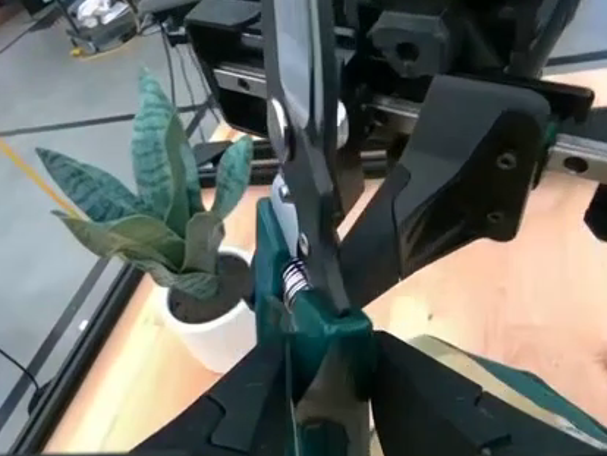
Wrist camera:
(1) Side offset from my fingertips to the white pot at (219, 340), in inches? No need to be exact. Digits only. Positive means right.
Solution: -2
(2) would 19 inches of forward travel leave the gripper short of the white pot
(yes/no)
Solution: no
